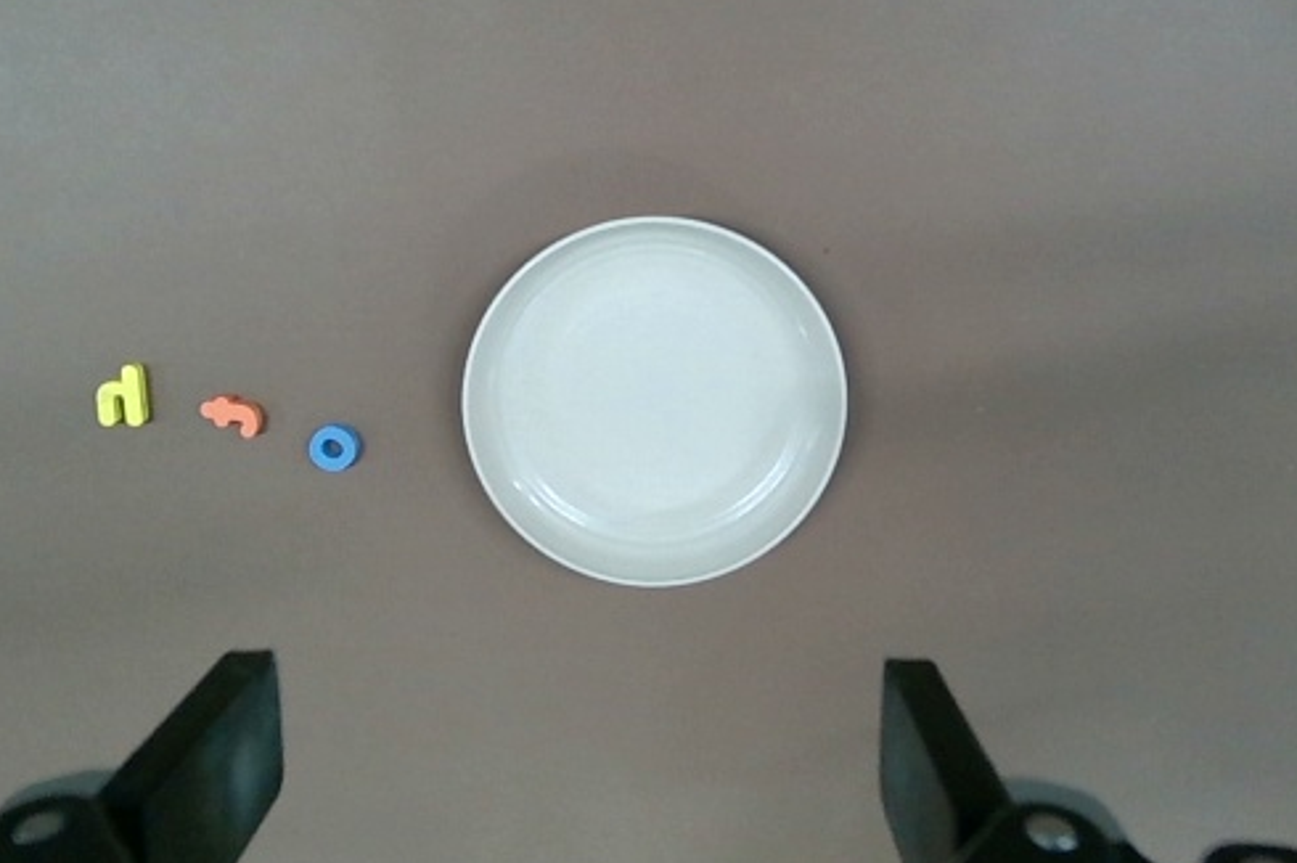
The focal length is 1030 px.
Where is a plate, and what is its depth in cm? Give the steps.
Position in the image: (655, 377)
Opposite edges: (464, 402), (845, 402)
Size in the image = 845 - 464 = 381 px
True size ≈ 19.7 cm
Depth = focal length * true size / size in the image = 1030 * 19.7 / 381 = 53.3 cm
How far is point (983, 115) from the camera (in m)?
0.53
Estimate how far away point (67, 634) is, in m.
0.57
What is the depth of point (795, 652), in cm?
58.1
